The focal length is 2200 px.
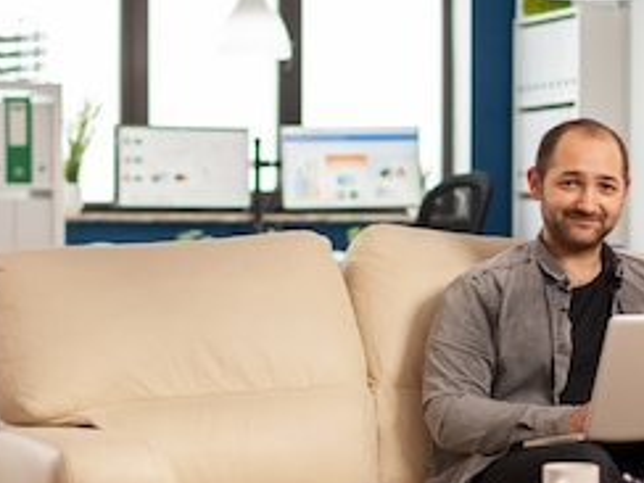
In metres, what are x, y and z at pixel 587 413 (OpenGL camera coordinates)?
(0.43, -0.28, -3.58)

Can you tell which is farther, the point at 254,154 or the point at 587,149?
the point at 254,154

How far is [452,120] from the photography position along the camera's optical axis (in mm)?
10090

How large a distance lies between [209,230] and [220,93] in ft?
2.31

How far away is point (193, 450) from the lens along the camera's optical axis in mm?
3843

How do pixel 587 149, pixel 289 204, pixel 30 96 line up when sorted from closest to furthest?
pixel 587 149 → pixel 30 96 → pixel 289 204

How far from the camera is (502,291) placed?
3868mm

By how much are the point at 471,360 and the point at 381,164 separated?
570 cm

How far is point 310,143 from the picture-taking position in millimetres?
9434

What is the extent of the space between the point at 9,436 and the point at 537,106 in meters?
6.17

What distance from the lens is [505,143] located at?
9.97 metres

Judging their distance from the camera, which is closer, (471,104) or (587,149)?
(587,149)

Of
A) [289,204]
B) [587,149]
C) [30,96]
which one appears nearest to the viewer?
[587,149]

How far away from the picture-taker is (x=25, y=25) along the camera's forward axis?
9.48 metres

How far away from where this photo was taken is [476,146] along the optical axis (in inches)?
391

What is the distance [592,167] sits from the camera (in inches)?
149

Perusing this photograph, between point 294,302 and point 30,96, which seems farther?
point 30,96

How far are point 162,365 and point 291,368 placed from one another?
24 cm

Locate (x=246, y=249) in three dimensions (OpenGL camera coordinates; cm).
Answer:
(-14, -2, -418)

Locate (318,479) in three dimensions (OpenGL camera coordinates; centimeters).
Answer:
(-1, -43, -393)

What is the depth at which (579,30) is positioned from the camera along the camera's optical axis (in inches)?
359

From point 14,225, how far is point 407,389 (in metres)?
3.64

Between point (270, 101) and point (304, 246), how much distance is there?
5.71m
